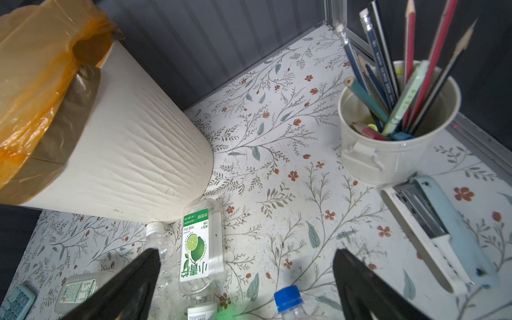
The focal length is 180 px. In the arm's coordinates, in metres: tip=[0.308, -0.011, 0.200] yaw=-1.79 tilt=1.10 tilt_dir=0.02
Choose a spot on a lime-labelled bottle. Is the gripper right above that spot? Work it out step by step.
Lime-labelled bottle: at (198, 243)
Spot straight below the gripper: (305, 271)
Error right in the image: about -0.152 m
Error up in the image: about 0.037 m
Image right, in the arm's axes = (cos(yaw), sin(yaw)) = (cos(-1.79), sin(-1.79)) = (-0.217, -0.976)
Image up, in the arm's axes = (-sin(yaw), cos(yaw)) = (0.976, -0.217)
Move = error right * image right + error up * image up = -0.152 * (-0.217, -0.976) + 0.037 * (0.976, -0.217) = (0.069, 0.140) m
New position = tip + move = (0.308, -0.011) + (0.069, 0.140) = (0.377, 0.129) m
Distance to move = sqrt(0.069^2 + 0.140^2) = 0.156 m
Lined up (within 0.02 m)? 0.156 >= 0.02, so no
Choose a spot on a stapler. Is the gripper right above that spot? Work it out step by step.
Stapler: at (437, 227)
Spot straight below the gripper: (305, 271)
Error right in the image: about 0.146 m
Error up in the image: about 0.034 m
Image right, in the arm's axes = (cos(yaw), sin(yaw)) = (cos(-1.79), sin(-1.79)) = (-0.217, -0.976)
Image up, in the arm's axes = (-sin(yaw), cos(yaw)) = (0.976, -0.217)
Move = error right * image right + error up * image up = 0.146 * (-0.217, -0.976) + 0.034 * (0.976, -0.217) = (0.002, -0.150) m
New position = tip + move = (0.308, -0.011) + (0.002, -0.150) = (0.310, -0.161) m
Distance to move = sqrt(0.002^2 + (-0.150)^2) = 0.150 m
Lined up (within 0.02 m)? 0.150 >= 0.02, so no
